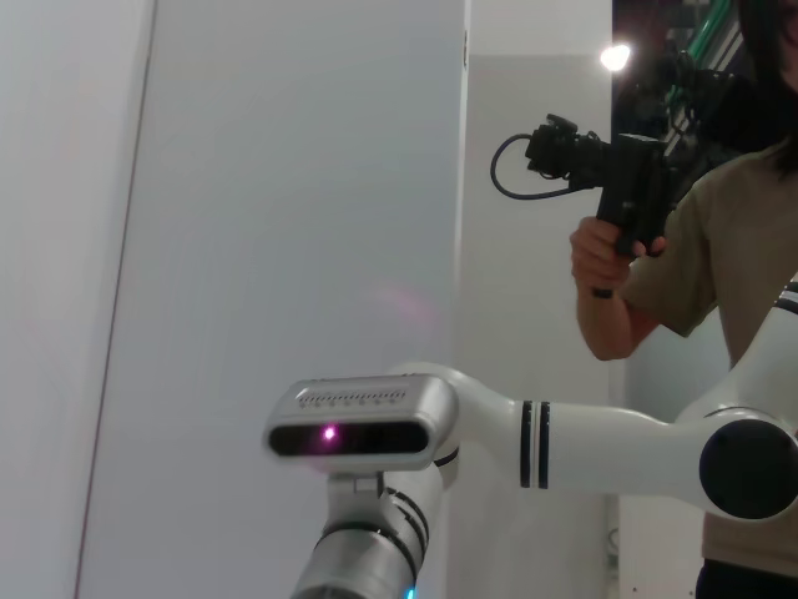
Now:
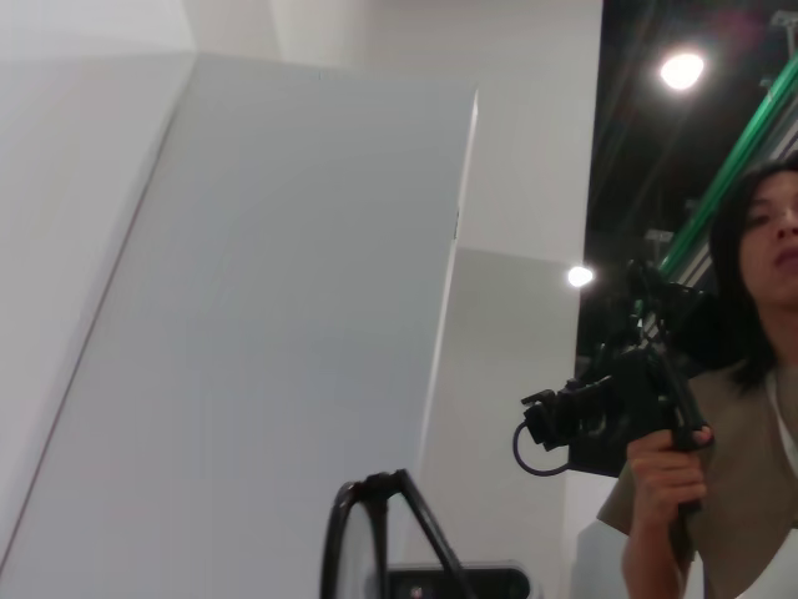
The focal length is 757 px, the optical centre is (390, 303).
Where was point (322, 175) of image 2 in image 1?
[320, 16]
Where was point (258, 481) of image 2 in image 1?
[307, 332]
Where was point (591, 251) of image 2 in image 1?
[622, 30]
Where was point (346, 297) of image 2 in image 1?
[362, 145]
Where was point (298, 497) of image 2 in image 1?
[346, 342]
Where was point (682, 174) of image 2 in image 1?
out of view
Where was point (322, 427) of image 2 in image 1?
[358, 276]
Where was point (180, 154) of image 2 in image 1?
[173, 15]
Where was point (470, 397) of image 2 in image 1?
[506, 209]
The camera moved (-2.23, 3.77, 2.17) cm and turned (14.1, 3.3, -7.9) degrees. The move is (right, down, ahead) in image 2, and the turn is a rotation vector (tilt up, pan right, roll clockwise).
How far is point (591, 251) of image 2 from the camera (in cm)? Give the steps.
Match in image 1: (622, 30)
Lens distortion: small
With the camera's turn undone = (622, 30) rotated by (-14.1, -3.3, 7.9) degrees = (585, 258)
Parallax in y = 258 - 251 = 7 px, too small to triangulate
Depth ≈ 488.7 cm
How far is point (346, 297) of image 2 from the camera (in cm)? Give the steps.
Match in image 1: (362, 145)
Lens distortion: small
With the camera's turn undone = (362, 145) rotated by (-14.1, -3.3, 7.9) degrees = (328, 328)
Parallax in y = 328 - 297 = 31 px
Pixels from centre = 328 - 303 = 25 px
Depth = (focal length * move down - pixels from centre * move ahead) / parallax = (757 * 3.77 - 25 * 2.17) / 31 = (2853.89 - 54.25) / 31 = 2799.64 / 31 = 90.3 cm
